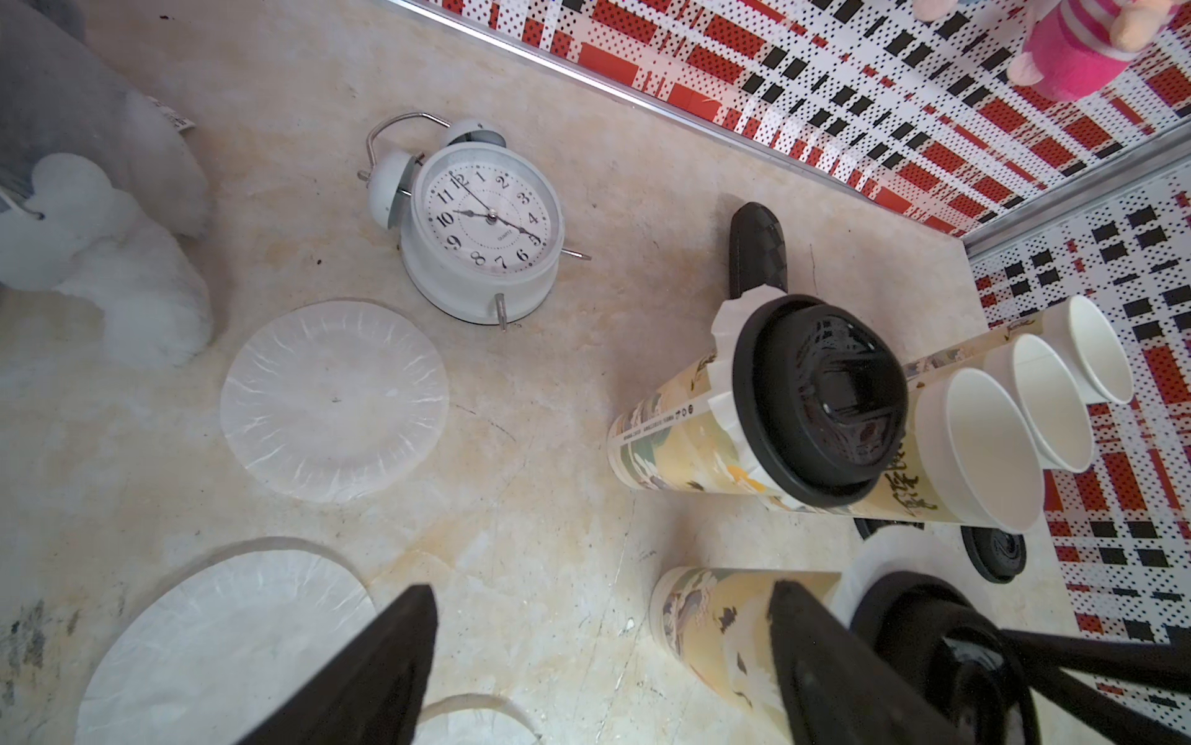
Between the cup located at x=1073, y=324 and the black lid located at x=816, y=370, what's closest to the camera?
black lid
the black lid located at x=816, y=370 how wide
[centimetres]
7.9
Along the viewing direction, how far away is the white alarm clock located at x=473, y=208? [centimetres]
29.1
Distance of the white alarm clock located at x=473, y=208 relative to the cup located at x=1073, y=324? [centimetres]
47.6
